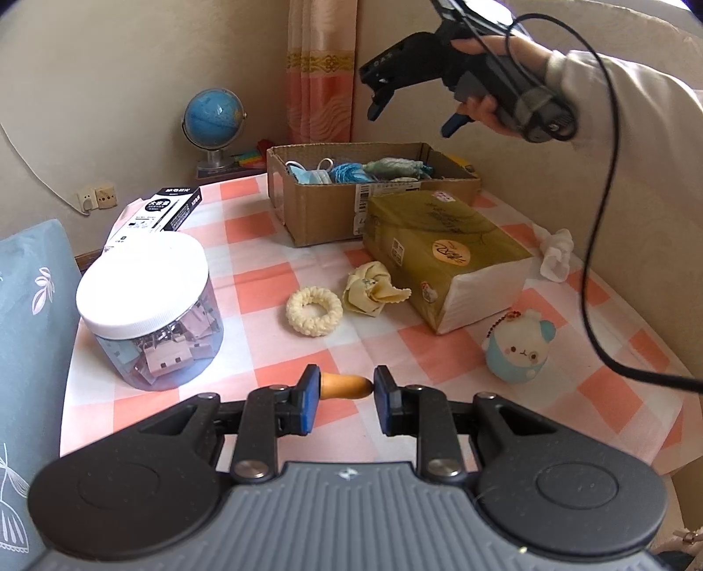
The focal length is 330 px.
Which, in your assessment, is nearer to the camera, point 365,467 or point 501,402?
point 365,467

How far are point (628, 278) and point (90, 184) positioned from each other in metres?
1.548

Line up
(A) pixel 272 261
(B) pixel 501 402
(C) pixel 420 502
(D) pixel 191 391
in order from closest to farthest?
1. (C) pixel 420 502
2. (B) pixel 501 402
3. (D) pixel 191 391
4. (A) pixel 272 261

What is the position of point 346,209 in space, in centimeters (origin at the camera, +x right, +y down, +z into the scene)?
(-0.1, -8.4, 31.4)

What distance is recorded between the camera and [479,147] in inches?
19.27

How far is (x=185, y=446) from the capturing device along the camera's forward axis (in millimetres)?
63

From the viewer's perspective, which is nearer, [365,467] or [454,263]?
[365,467]

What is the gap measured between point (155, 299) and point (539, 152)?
0.493 meters

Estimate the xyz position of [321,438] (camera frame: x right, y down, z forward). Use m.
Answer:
(-0.015, 0.085, 0.182)

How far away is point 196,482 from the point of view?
52 mm

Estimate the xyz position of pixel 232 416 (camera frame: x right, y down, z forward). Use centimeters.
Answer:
(-3.5, 3.7, 9.1)

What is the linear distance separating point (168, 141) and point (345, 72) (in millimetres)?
706

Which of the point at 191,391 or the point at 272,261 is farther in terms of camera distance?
the point at 272,261

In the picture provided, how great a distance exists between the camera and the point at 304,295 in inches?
10.20

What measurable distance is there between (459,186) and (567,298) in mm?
174

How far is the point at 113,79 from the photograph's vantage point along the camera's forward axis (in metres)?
0.736

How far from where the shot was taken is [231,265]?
0.306m

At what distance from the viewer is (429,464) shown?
0.062 meters

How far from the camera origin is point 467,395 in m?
0.208

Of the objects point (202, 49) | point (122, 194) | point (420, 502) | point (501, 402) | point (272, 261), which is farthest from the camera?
point (122, 194)

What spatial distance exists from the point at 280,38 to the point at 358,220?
3.558ft

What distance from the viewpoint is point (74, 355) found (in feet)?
0.662

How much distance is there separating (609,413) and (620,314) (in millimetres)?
157
